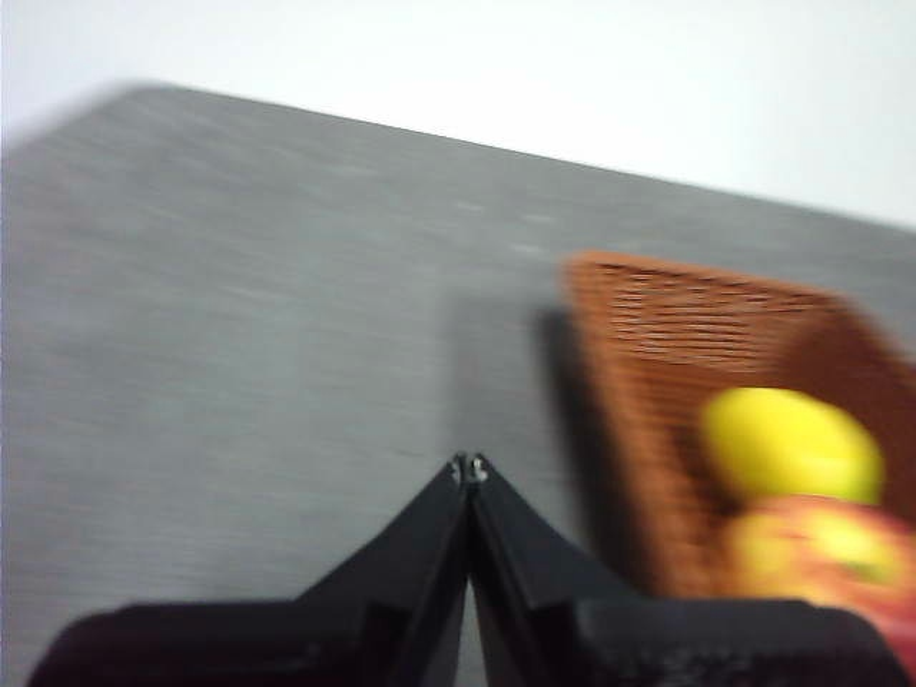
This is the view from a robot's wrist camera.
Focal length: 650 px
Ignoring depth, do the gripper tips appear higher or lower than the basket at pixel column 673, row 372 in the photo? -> lower
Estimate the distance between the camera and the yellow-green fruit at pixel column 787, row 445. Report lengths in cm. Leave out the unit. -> 27.5
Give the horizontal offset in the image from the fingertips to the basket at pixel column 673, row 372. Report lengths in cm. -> 12.5 to the right
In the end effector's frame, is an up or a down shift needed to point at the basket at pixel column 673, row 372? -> down
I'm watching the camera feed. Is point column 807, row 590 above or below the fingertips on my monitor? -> below
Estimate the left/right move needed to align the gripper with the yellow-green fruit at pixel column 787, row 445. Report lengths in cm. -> 13.3 to the right
